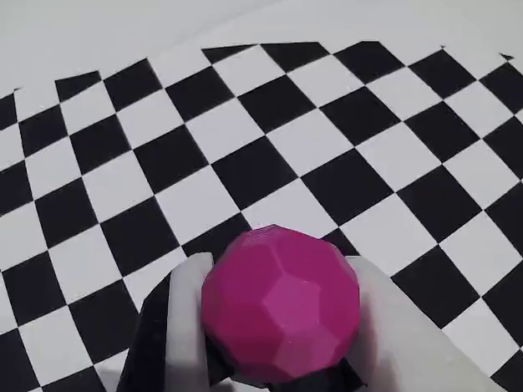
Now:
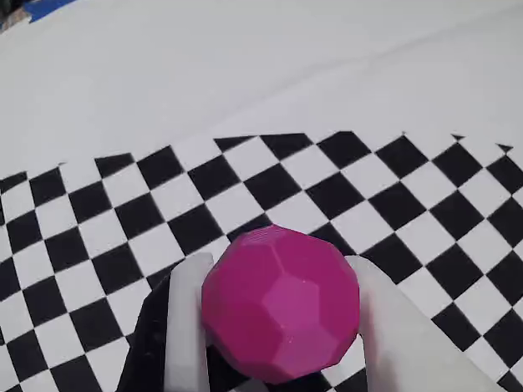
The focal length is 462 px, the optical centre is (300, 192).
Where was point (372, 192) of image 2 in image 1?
[408, 113]
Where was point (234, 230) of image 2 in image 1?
[222, 159]
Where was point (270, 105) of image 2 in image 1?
[274, 12]
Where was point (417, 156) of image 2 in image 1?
[462, 74]
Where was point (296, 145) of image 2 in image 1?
[307, 55]
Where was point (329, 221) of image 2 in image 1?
[353, 147]
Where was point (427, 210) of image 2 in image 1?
[480, 139]
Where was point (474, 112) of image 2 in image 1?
[520, 34]
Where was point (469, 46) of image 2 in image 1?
out of view
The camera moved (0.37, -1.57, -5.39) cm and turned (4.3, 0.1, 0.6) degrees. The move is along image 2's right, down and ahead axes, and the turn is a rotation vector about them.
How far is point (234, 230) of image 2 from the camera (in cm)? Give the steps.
Same point in image 1: (222, 159)
Lens distortion: small
With the camera's turn undone = (222, 159) rotated by (-4.3, -0.1, -0.6) degrees = (221, 195)
Parallax in y = 195 - 230 = -35 px
Pixels from centre = 195 - 192 = 3 px
Depth = (focal length * move down - pixels from centre * move ahead) / parallax = (462 * (-1.57) - 3 * (-5.39)) / (-35) = (-725.34 - (-16.17)) / (-35) = -709.17 / (-35) = 20.3 cm
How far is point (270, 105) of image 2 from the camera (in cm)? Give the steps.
Same point in image 1: (274, 12)
Lens distortion: too large to triangulate
Depth: about 23.7 cm
